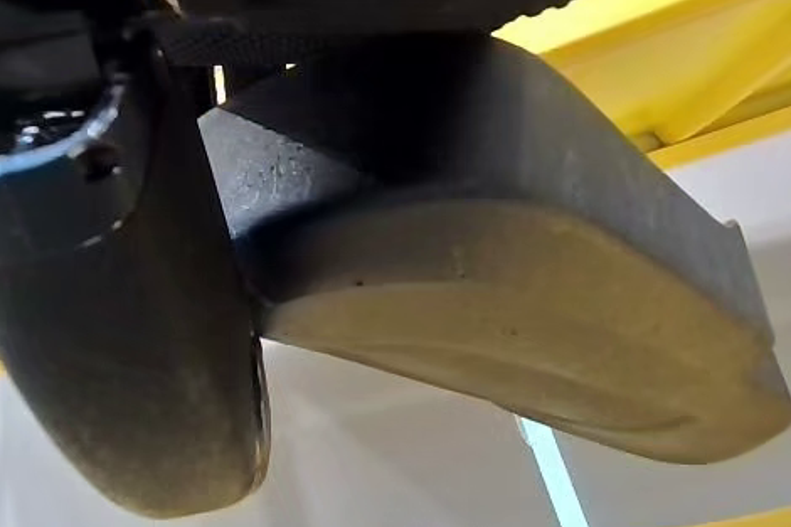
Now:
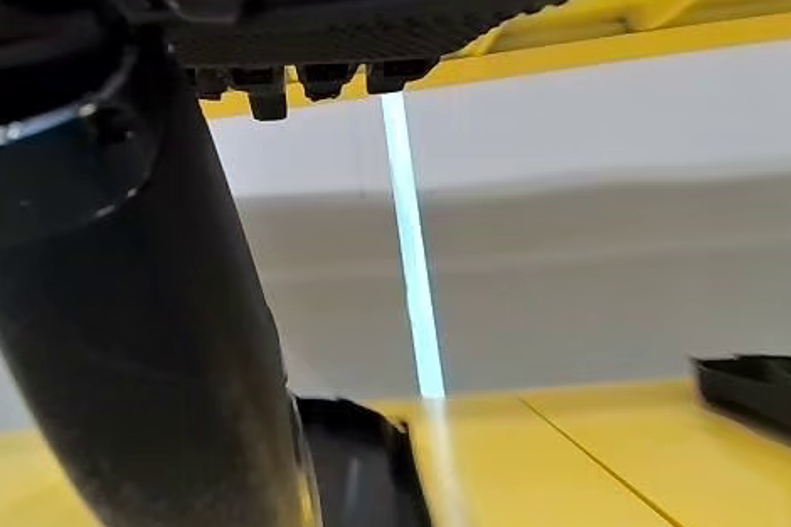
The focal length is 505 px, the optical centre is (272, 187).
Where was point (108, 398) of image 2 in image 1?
on the gripper
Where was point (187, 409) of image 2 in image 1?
on the gripper
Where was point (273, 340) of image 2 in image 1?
on the gripper
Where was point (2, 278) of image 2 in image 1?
on the gripper
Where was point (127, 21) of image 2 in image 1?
on the gripper
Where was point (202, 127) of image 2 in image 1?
on the gripper
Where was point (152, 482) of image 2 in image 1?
on the gripper
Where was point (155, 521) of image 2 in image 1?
on the gripper
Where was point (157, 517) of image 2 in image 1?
on the gripper
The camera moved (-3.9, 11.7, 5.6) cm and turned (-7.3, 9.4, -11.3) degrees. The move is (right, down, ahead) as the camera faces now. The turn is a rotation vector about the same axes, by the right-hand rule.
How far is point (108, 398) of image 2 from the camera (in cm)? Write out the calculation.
Same point in image 1: it moves with the camera, so can't triangulate
Estimated depth ≈ 7.0 cm
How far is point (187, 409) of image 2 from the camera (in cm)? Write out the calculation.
Same point in image 1: it moves with the camera, so can't triangulate
Estimated depth ≈ 7.2 cm
